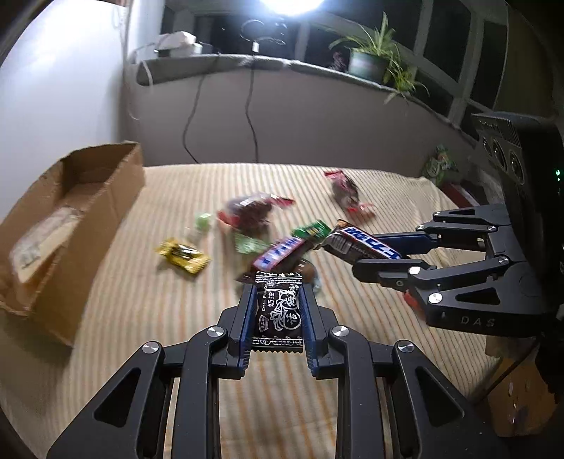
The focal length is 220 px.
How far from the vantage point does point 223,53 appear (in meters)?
0.443

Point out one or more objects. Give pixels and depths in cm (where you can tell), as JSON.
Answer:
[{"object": "cardboard box", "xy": [71, 212]}, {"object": "striped cloth", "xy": [141, 300], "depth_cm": 15.4}]

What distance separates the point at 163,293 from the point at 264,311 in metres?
0.107

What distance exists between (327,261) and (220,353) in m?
0.171

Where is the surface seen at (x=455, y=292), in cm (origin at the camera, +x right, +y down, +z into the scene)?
(9.3, 3.0, 8.2)

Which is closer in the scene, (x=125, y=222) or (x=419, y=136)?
(x=125, y=222)

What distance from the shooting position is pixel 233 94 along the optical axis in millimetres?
494

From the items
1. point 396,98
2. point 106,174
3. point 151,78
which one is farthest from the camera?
point 396,98

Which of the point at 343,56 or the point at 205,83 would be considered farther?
the point at 343,56

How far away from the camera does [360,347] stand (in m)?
0.067

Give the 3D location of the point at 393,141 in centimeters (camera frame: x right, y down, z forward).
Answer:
(44.1, -35.7, 68.8)

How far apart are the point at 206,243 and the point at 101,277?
0.385 feet

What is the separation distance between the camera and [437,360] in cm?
14.3

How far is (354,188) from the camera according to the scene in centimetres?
28.8

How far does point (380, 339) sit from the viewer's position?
162 millimetres

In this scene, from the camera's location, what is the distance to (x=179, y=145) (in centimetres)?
55.0

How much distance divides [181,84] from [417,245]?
24.56 inches

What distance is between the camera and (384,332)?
16.7 cm
